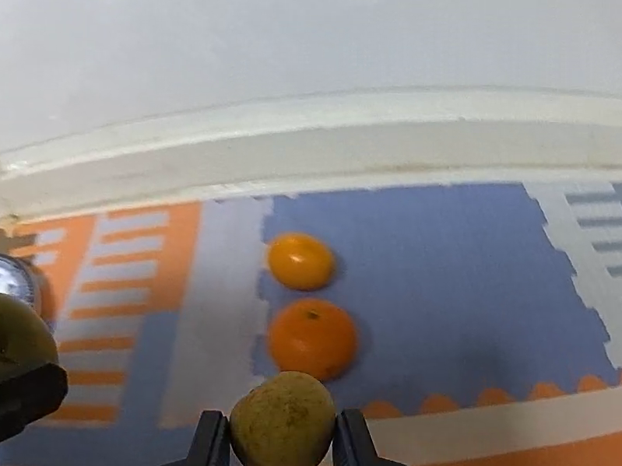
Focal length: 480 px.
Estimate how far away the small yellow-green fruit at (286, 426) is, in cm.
12.0
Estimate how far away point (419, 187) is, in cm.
32.8
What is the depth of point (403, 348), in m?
0.236
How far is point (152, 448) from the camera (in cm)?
21.2
